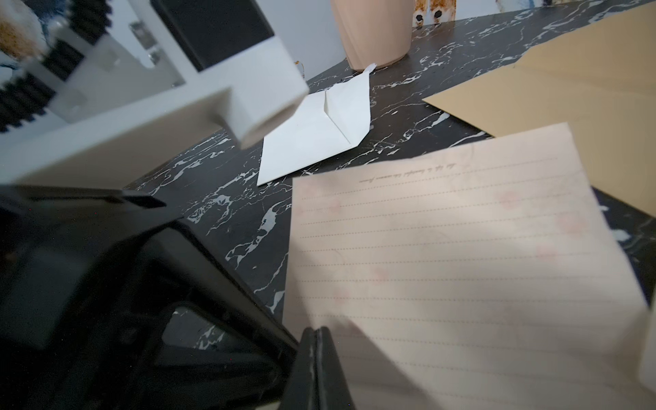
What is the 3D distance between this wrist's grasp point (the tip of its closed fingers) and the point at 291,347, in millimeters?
15

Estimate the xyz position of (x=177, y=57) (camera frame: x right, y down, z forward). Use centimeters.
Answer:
(-4.1, -4.1, 6.7)

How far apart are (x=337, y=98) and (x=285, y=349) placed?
0.31 m

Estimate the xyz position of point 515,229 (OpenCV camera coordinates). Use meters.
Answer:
(0.096, 0.010, 0.111)

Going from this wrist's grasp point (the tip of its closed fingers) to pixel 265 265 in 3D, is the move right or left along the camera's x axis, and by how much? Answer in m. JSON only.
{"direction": "left", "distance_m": 0.035}

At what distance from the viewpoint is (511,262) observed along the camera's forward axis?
10.3 centimetres

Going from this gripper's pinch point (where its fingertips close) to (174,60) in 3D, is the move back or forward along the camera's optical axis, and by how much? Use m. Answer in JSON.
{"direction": "back", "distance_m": 0.028}

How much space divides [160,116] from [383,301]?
0.369 ft

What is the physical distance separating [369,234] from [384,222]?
0.01 m

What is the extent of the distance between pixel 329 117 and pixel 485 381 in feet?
0.85

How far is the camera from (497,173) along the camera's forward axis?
12.9cm

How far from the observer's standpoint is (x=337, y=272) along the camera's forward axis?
12.9 centimetres

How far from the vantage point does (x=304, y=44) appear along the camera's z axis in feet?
1.73

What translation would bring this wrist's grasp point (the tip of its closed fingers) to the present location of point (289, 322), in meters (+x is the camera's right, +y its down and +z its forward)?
(-0.016, 0.005, 0.024)

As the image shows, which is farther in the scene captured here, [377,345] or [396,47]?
[396,47]

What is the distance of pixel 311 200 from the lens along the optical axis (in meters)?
0.18

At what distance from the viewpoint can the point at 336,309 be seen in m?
0.12

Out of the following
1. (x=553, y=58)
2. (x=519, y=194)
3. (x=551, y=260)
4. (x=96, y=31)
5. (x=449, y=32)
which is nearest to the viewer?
(x=96, y=31)

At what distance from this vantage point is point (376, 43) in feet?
1.19

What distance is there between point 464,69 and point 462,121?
12.0cm

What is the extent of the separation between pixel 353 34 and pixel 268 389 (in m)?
0.45

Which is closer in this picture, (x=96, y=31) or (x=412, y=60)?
(x=96, y=31)

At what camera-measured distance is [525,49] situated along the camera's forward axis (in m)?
0.26

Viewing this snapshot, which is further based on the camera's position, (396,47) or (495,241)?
(396,47)

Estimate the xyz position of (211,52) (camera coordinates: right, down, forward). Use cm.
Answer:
(-3.2, -4.3, 6.8)

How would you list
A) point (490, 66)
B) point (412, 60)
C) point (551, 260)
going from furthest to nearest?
point (412, 60) → point (490, 66) → point (551, 260)

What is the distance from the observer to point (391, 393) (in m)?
0.09
